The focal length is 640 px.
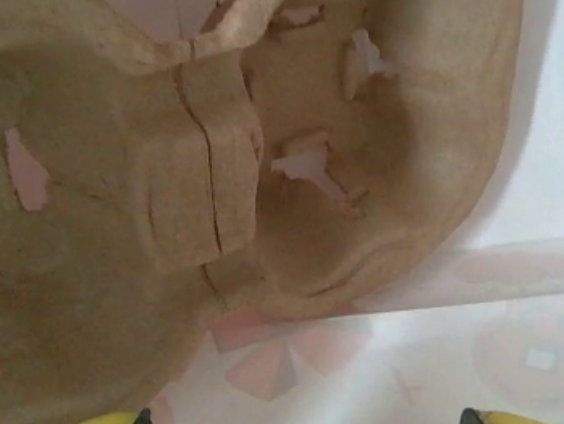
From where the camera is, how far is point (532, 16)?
0.692 ft

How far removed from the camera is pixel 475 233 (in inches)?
9.03

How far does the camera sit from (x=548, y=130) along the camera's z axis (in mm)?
219

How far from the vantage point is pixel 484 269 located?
0.231 metres

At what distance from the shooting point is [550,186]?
22.4 centimetres

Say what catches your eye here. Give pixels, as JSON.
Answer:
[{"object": "brown pulp cup carrier", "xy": [191, 169]}]

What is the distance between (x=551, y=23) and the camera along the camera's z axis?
0.691ft

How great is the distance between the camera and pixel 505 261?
0.756ft
